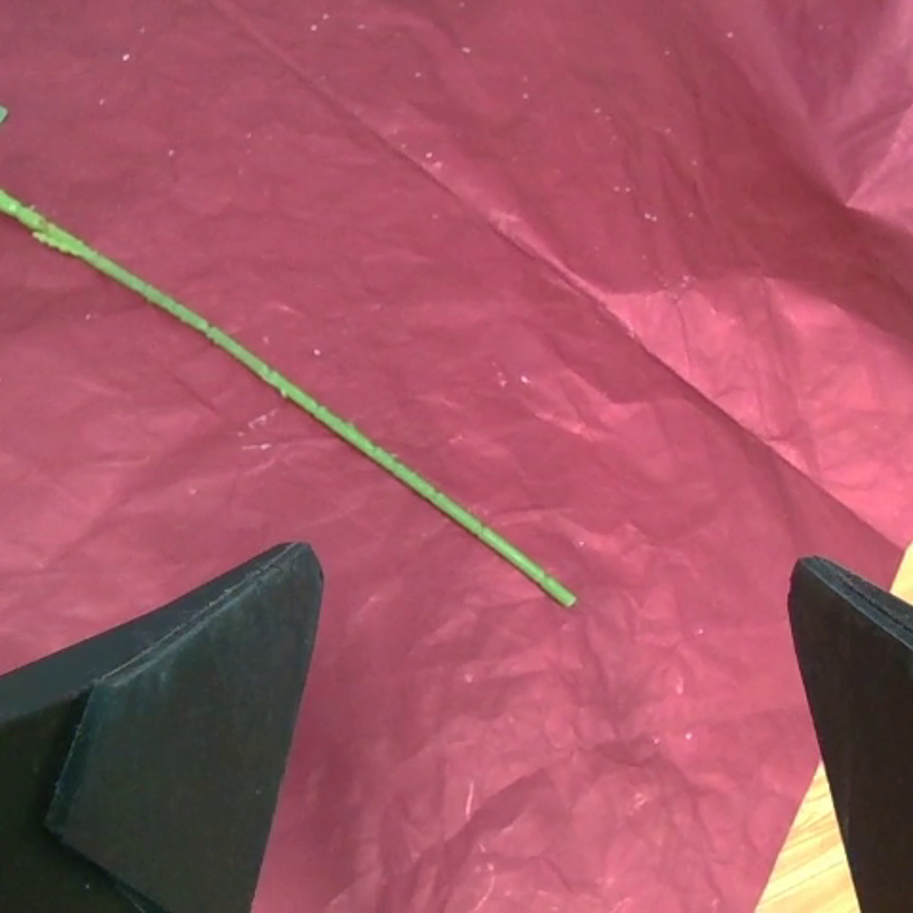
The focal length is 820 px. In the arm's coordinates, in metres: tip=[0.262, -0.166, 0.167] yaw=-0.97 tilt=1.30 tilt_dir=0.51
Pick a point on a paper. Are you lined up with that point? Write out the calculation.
Paper: pixel (638, 242)
Spot straight below the gripper: (416, 687)
Offset right in the image ≈ 0.083 m
Offset up in the image ≈ 0.205 m
Image right, in the arm's axes = (cos(yaw), sin(yaw)) = (cos(-0.97), sin(-0.97)) = (0.565, -0.825)
Image up, in the arm's axes = (-sin(yaw), cos(yaw)) = (0.825, 0.565)
Move = offset right × image right + offset up × image up = 0.083 × (0.565, -0.825) + 0.205 × (0.825, 0.565) = (0.216, 0.047) m
Goal = tip + move = (0.262, -0.166) + (0.216, 0.047) = (0.478, -0.119) m
Distance to move = √(0.216² + 0.047²) = 0.221 m
Lined up (within 0.02 m)? 0.221 ≥ 0.02, so no
